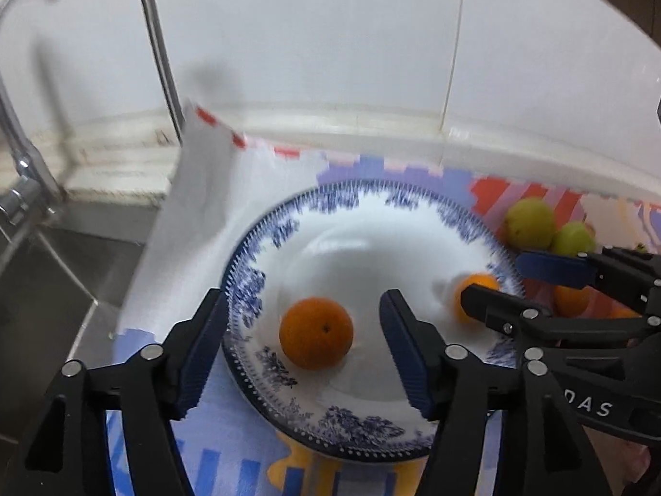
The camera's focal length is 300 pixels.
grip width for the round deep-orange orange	4.0 centimetres
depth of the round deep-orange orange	14.2 centimetres
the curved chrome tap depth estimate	13.6 centimetres
